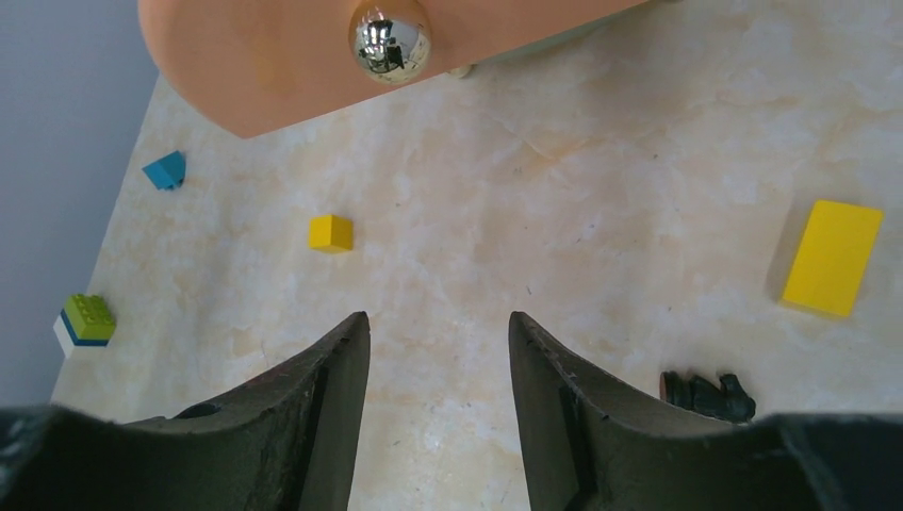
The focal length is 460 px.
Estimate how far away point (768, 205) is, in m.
0.242
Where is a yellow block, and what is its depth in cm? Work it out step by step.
Location: (841, 228)
Endpoints: (815, 309), (849, 205)
Apparent span = sqrt((849 - 815)^2 + (309 - 205)^2) = 109 px
Physical span ≈ 4.9 cm
Depth = focal length * physical span / apparent span = 460 * 4.9 / 109 = 20.7 cm
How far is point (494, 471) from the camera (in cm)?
28.7
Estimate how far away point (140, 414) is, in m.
0.482
